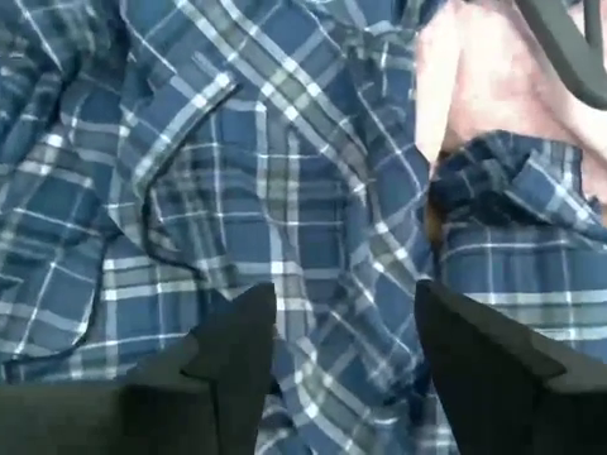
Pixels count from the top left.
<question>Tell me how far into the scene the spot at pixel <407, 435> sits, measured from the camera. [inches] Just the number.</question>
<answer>8.1</answer>
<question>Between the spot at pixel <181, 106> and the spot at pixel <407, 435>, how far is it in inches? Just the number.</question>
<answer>8.1</answer>
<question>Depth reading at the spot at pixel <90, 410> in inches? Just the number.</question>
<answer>1.4</answer>
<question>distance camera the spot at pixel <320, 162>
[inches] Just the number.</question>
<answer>8.6</answer>
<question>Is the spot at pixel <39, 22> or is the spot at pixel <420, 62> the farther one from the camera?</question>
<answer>spot at pixel <420, 62></answer>
